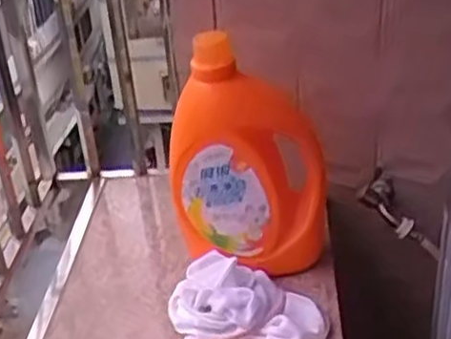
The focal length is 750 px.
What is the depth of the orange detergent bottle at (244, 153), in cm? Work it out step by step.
Edges: (225, 31), (225, 254)
Actual size ≈ 30.5 cm
Apparent size = 254 − 31 = 223 px
Distance from the camera = focal length × actual size / apparent size = 750 × 30.5 / 223 = 102.6 cm
